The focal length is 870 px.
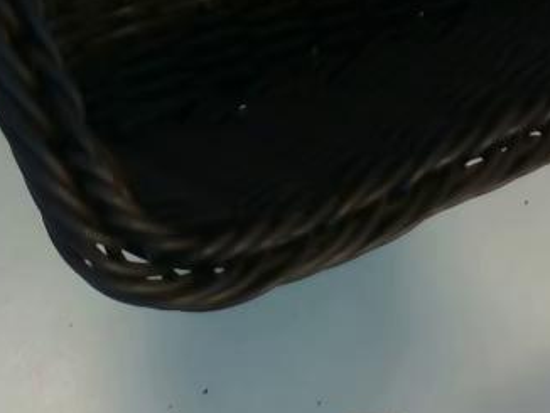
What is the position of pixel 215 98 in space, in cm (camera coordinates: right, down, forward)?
(-1.5, -2.8, 22.5)

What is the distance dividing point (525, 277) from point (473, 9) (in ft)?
0.31

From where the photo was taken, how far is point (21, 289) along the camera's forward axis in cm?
22.0

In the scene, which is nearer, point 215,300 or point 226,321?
point 215,300

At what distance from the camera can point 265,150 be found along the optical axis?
200 mm

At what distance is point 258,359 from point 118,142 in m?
0.08

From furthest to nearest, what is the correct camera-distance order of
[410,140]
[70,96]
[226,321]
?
1. [226,321]
2. [410,140]
3. [70,96]

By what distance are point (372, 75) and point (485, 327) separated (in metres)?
0.11

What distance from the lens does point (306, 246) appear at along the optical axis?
6.68 inches

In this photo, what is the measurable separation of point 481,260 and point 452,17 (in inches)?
3.17

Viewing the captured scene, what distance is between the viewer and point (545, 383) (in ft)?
1.01

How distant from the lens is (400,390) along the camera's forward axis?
0.28m

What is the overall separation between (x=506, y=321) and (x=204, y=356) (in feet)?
0.36

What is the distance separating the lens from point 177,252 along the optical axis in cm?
15.8

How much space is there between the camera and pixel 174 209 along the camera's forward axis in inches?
6.66

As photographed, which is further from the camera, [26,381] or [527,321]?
[527,321]

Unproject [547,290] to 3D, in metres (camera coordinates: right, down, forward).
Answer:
(0.092, 0.028, 0.304)

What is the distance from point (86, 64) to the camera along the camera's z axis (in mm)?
208

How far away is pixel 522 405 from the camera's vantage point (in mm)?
305

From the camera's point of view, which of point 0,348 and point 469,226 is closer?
point 0,348

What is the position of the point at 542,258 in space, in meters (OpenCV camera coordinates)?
(0.089, 0.017, 0.300)

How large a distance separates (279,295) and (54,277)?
64 mm

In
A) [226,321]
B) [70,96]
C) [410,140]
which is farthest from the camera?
[226,321]
